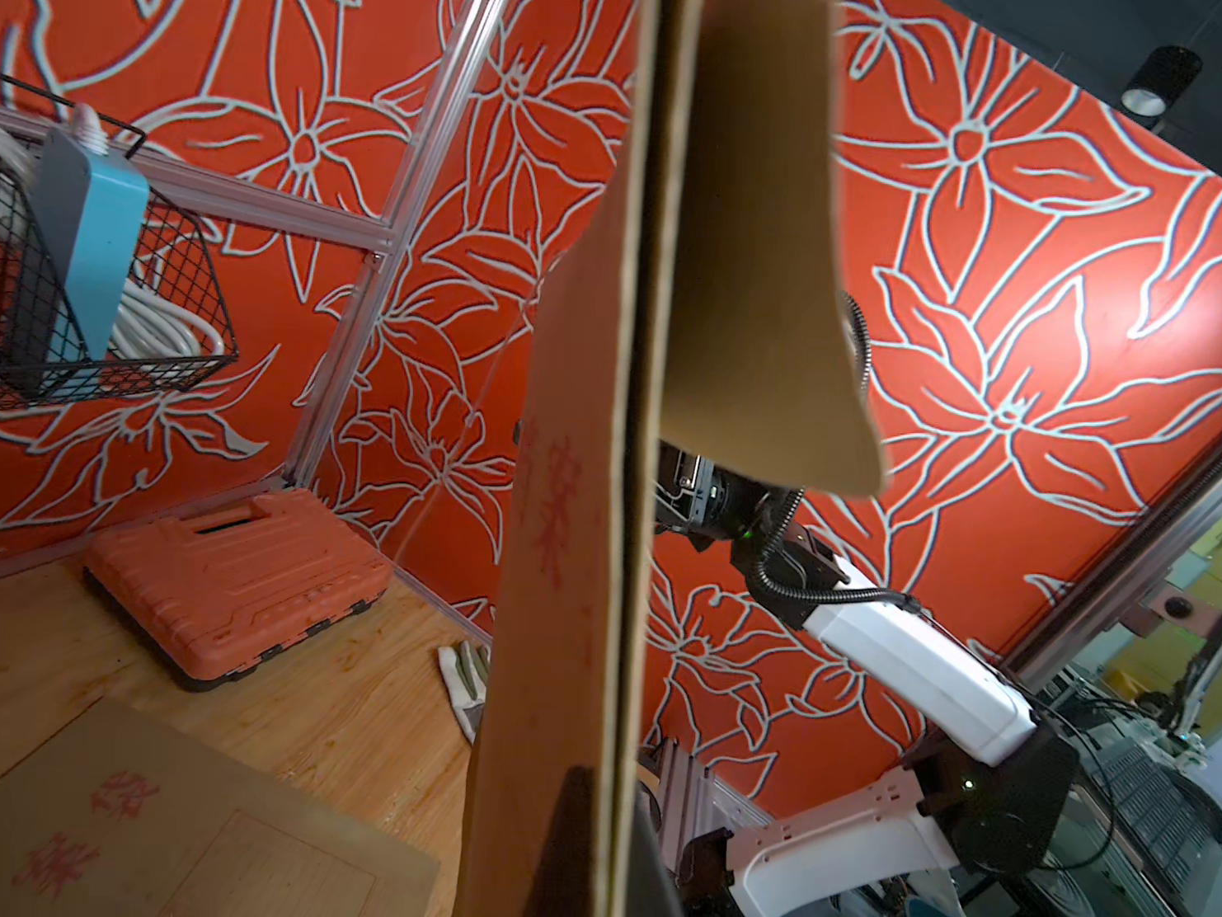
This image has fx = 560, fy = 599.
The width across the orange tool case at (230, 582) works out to 252 millimetres.
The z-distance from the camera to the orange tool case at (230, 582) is 601 millimetres.
